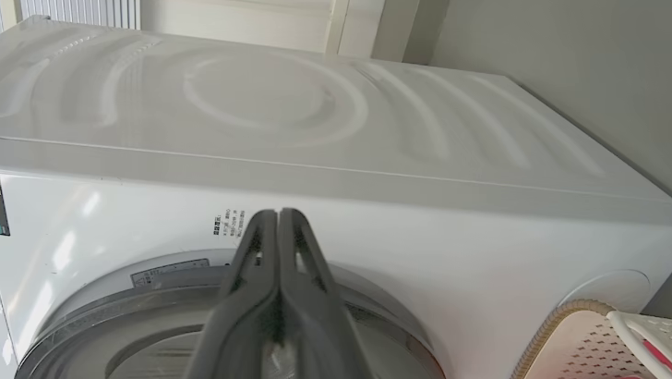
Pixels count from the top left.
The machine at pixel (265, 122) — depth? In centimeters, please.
48.9 cm.
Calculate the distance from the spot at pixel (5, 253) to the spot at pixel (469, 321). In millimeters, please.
458 mm.
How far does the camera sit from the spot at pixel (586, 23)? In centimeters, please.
67.3 cm.
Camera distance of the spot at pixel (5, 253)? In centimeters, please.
37.7 cm.
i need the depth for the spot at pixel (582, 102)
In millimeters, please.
672 mm.
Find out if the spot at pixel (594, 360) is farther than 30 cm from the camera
Yes.
